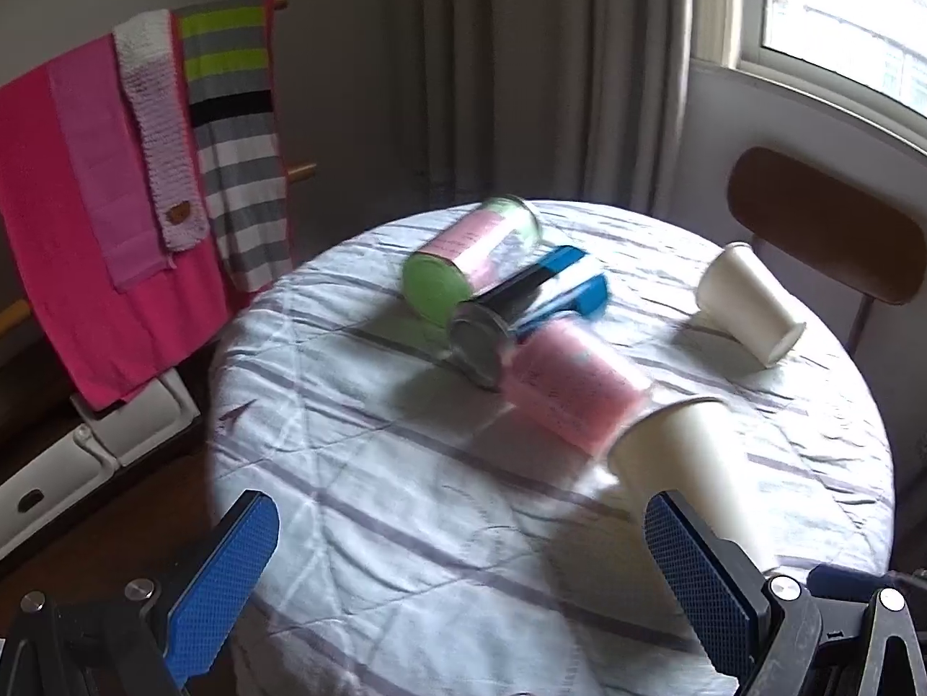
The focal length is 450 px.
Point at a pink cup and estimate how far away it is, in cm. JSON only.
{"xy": [562, 377], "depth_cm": 22.8}
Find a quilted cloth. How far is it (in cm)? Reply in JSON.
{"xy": [462, 605], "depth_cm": 18.1}
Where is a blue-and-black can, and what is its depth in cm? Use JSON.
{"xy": [566, 280], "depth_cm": 28.4}
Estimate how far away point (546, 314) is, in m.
0.26
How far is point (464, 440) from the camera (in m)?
0.26
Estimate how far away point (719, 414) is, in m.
0.18
